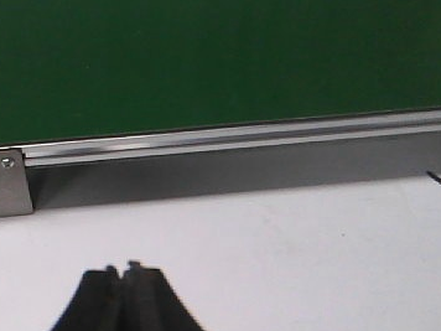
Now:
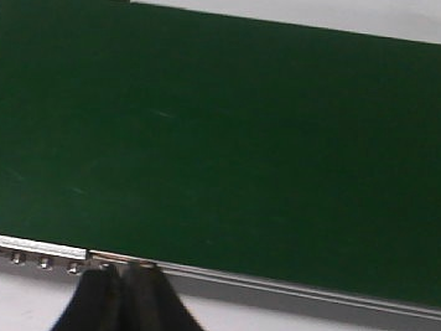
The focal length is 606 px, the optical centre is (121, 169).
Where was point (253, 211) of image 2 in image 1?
[96, 95]
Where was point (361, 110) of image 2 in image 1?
[167, 15]
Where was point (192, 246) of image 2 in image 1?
[50, 128]
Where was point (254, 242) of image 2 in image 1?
[101, 115]
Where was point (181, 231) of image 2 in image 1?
[39, 121]
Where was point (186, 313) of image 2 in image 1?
on the gripper
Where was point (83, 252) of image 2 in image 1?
out of view
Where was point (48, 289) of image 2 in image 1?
out of view
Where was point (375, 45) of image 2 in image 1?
out of view
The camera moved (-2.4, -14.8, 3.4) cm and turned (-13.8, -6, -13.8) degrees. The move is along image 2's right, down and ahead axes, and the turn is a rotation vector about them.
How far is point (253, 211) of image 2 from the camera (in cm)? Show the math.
Match in image 1: (96, 95)
Lens distortion: small
With the camera's turn undone = (96, 95) rotated by (13.8, 6, 13.8) degrees = (198, -56)
Shift in y = -56 - 211 = -267 px
Pixels from centre = -56 - 169 = -225 px
Depth = (focal length * move down - pixels from centre * move ahead) / shift = (606 * (-14.8) - (-225) * 3.4) / (-267) = (-8968.8 - (-765)) / (-267) = -8203.8 / (-267) = 30.7 cm
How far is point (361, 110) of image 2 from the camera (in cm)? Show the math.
Match in image 1: (167, 15)
Lens distortion: small
With the camera's turn undone = (167, 15) rotated by (13.8, 6, 13.8) degrees = (297, -131)
Shift in y = -131 - 110 = -241 px
Pixels from centre = -131 - 169 = -300 px
Depth = (focal length * move down - pixels from centre * move ahead) / shift = (606 * (-14.8) - (-300) * 3.4) / (-241) = (-8968.8 - (-1020)) / (-241) = -7948.8 / (-241) = 33.0 cm
